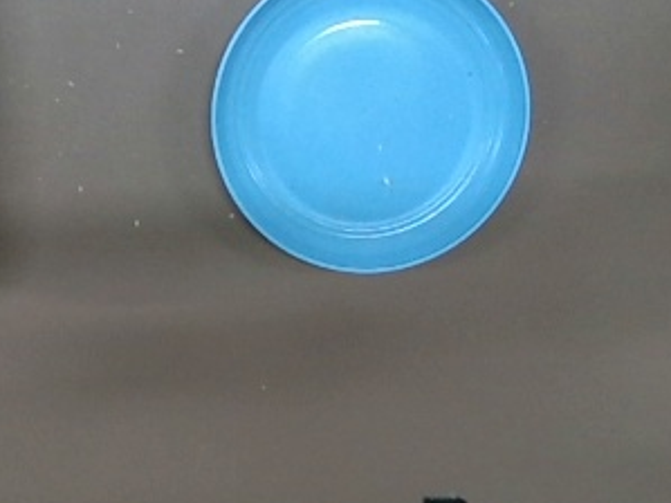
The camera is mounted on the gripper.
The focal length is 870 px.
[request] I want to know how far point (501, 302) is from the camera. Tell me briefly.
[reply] Estimated at 608 millimetres.
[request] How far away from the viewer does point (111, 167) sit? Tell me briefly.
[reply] Roughly 547 millimetres from the viewpoint.
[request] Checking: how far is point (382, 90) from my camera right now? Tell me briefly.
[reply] About 554 millimetres.
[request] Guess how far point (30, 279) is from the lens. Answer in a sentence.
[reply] I'd say 558 millimetres.
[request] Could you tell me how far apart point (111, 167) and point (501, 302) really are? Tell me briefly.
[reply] Around 276 millimetres, point to point.
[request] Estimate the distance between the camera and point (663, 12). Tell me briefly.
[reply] Approximately 573 millimetres.
